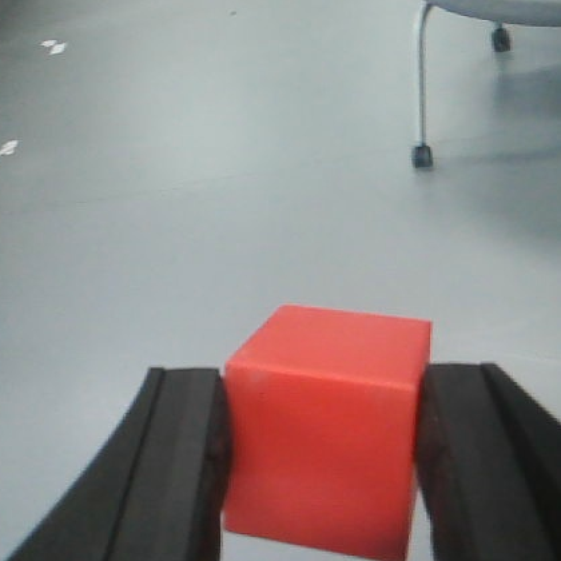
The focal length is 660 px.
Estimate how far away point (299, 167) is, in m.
1.685
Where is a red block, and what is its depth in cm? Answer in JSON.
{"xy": [323, 386], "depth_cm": 11.1}
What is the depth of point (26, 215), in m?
1.816
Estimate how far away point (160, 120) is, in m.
1.997
